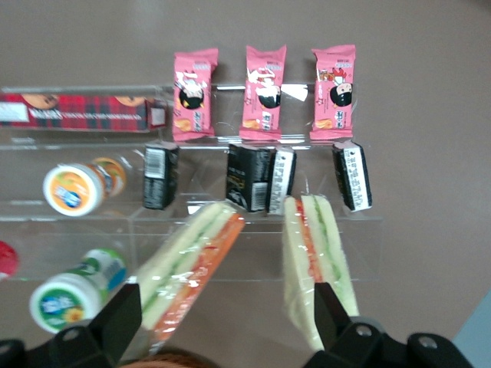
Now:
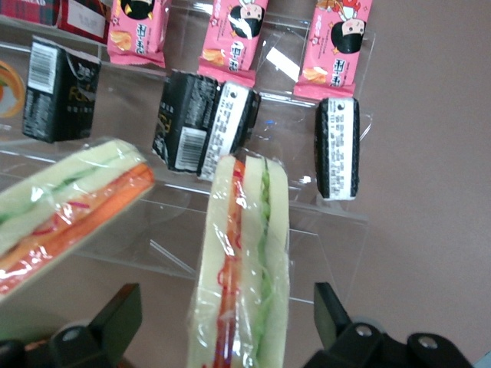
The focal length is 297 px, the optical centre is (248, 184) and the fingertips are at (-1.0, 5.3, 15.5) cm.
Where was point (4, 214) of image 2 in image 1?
[175, 262]
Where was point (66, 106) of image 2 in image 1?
[169, 183]
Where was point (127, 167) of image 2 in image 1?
[228, 217]
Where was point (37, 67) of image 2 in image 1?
[151, 163]
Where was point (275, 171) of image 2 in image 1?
[322, 202]
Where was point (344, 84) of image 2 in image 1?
[345, 126]
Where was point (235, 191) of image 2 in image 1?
[302, 220]
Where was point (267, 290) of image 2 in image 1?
[338, 274]
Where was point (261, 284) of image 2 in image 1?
[333, 271]
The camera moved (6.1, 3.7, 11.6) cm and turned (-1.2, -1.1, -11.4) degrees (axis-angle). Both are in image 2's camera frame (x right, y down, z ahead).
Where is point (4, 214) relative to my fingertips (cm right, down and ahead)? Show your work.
Same point in image 1: (175, 262)
Lens distortion: small
With the camera's turn undone = (175, 262) rotated by (1.2, 1.1, 11.4) degrees = (168, 240)
Parallax in x = 168 - 4 = 164 px
Pixels from centre = 168 - 248 = -80 px
Depth = (focal length * move right - pixels from centre * move ahead) / parallax = (297 * 6.1 - (-80) * 11.6) / 164 = (1811.7 - (-928)) / 164 = 2739.7 / 164 = 16.7 cm
Right of the camera: about -14.0 cm
Down from the camera: about 1.7 cm
From the fingertips = (right, down, depth) - fingertips = (-14.0, 1.7, 16.7) - (-1.0, 5.3, 15.5) = (-13.0, -3.6, 1.2) cm
Would the fingertips close on that exact spot? no
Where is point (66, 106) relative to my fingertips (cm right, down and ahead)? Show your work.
Same point in image 1: (169, 183)
Lens distortion: small
With the camera's turn undone = (169, 183) rotated by (1.2, 1.1, 11.4) degrees = (177, 162)
Parallax in x = 177 - 66 = 111 px
Pixels from centre = 177 - 248 = -71 px
Depth = (focal length * move right - pixels from centre * move ahead) / parallax = (297 * 6.1 - (-71) * 11.6) / 111 = (1811.7 - (-823.6)) / 111 = 2635.3 / 111 = 23.7 cm
Right of the camera: about -14.8 cm
Down from the camera: about -6.3 cm
From the fingertips = (right, down, depth) - fingertips = (-14.8, -6.3, 23.7) - (-1.0, 5.3, 15.5) = (-13.8, -11.6, 8.2) cm
Would the fingertips close on that exact spot? no
